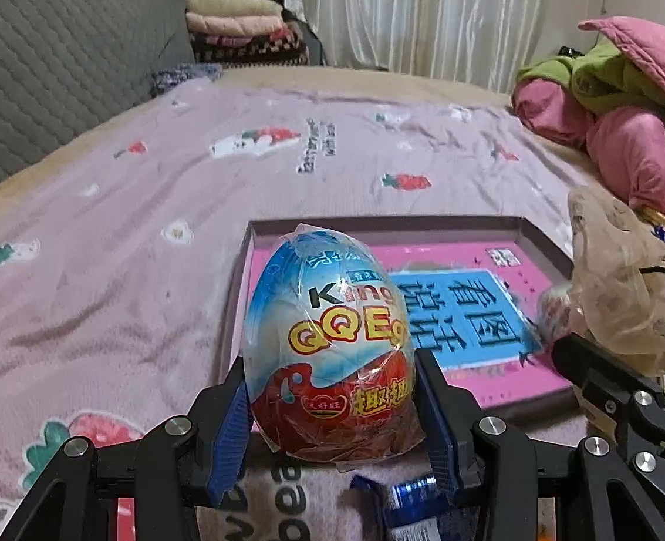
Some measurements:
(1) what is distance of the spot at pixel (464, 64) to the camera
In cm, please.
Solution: Approx. 243.2 centimeters
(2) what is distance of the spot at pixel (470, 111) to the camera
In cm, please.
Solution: Approx. 85.6 centimeters
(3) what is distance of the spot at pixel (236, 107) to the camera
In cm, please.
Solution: Approx. 75.3 centimeters
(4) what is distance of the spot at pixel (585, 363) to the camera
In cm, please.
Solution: Approx. 10.9 centimeters
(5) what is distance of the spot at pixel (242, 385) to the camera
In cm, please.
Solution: Approx. 9.8 centimeters
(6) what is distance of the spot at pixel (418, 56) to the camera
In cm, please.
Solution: Approx. 238.9 centimeters
